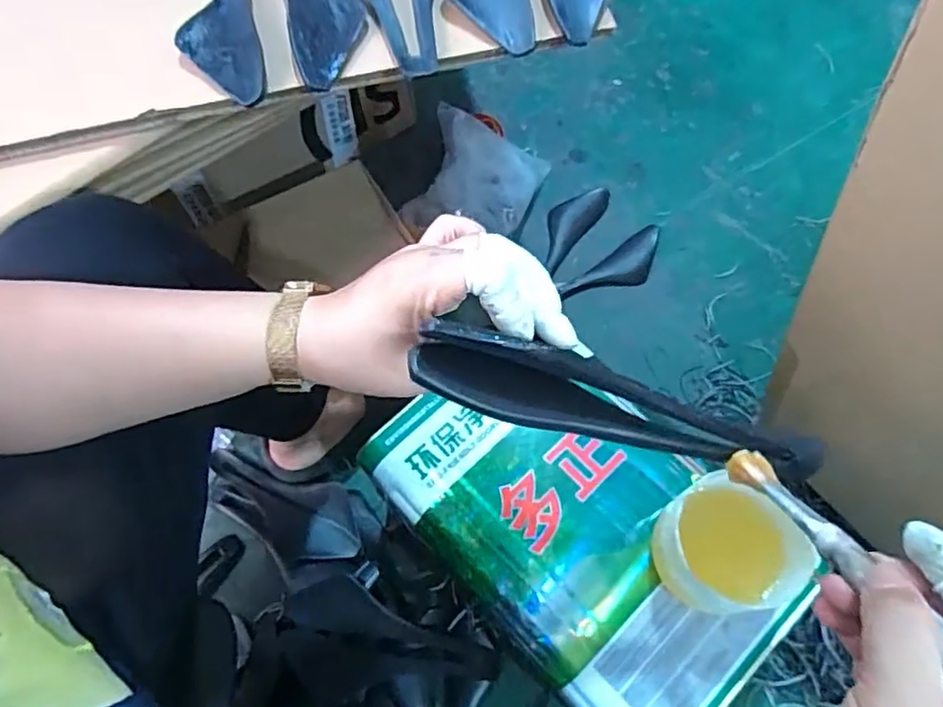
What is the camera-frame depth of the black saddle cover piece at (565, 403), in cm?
31.2
